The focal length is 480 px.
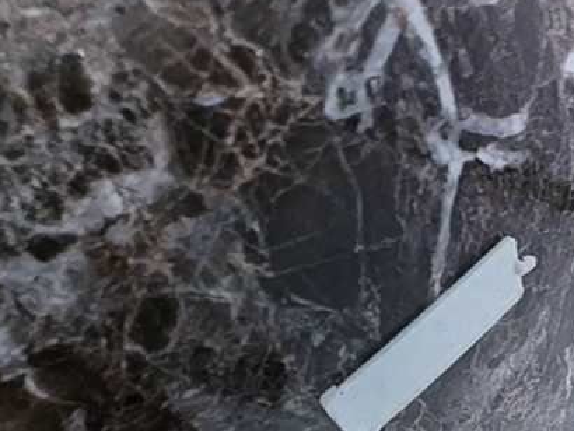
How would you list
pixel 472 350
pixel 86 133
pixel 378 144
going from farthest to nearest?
1. pixel 472 350
2. pixel 378 144
3. pixel 86 133

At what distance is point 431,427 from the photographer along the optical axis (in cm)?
12.9

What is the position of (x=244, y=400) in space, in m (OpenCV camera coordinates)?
(-0.008, 0.036, 0.089)

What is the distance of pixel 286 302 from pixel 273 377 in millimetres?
17

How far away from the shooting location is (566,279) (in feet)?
0.446

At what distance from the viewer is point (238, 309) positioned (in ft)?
0.266

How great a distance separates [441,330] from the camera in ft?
0.358

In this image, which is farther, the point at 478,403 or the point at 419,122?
the point at 478,403

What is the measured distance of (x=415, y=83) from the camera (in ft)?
0.266

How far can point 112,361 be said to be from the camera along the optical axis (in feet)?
0.239

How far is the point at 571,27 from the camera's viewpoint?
9.6 centimetres

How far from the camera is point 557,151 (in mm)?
109

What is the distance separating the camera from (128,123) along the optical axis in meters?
0.062

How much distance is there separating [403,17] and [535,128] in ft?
0.158

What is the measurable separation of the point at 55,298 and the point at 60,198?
0.016 meters

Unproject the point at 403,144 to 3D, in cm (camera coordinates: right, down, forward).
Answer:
(2.1, -1.3, 8.5)

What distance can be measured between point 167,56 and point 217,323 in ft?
0.146

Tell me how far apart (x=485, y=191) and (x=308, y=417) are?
64 mm

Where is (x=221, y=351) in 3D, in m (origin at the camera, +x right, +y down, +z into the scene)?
(-0.012, 0.024, 0.083)

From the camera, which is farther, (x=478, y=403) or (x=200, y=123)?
(x=478, y=403)

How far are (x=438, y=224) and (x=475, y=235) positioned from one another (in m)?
0.014

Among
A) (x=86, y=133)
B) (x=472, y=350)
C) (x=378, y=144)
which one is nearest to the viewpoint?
(x=86, y=133)

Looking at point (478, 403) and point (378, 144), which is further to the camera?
point (478, 403)
